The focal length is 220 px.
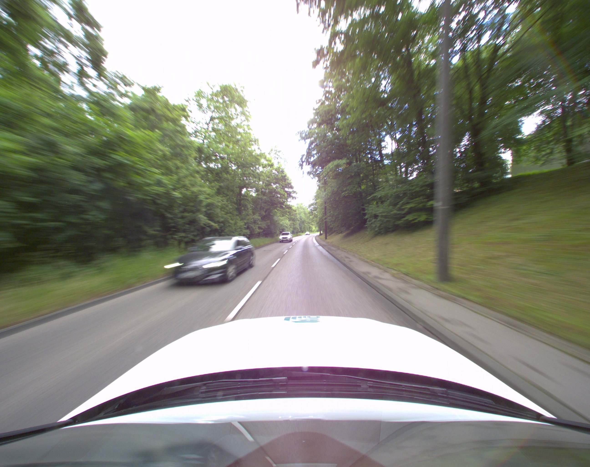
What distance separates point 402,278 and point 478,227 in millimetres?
4124

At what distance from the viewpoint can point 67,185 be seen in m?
5.87

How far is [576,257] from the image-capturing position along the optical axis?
4250mm

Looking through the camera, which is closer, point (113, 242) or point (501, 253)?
point (501, 253)

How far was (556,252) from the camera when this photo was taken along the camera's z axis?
15.3ft

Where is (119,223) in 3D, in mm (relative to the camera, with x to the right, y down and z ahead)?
(-7835, -395, 9636)

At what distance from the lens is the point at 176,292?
594cm

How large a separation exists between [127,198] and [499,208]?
14003 mm

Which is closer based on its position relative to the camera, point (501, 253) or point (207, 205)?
point (501, 253)

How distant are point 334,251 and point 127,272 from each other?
466 inches

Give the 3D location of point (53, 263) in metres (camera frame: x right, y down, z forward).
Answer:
(-7.88, 1.00, 7.07)

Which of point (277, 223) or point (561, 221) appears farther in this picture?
point (277, 223)

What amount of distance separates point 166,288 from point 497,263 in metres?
8.68

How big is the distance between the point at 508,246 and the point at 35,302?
1060cm

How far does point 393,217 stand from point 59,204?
1568 cm

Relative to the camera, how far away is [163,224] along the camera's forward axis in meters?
10.9

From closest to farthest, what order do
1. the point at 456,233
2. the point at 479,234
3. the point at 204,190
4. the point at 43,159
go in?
the point at 43,159
the point at 479,234
the point at 456,233
the point at 204,190

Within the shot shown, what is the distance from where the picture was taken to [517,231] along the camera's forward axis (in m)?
6.30

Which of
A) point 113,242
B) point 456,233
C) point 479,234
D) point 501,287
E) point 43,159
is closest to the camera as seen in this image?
point 501,287

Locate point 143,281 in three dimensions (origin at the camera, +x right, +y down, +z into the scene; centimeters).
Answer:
(-476, 150, 676)

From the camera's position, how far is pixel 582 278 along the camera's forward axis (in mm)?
3738

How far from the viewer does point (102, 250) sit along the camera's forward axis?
10.0m

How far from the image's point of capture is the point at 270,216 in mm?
42878
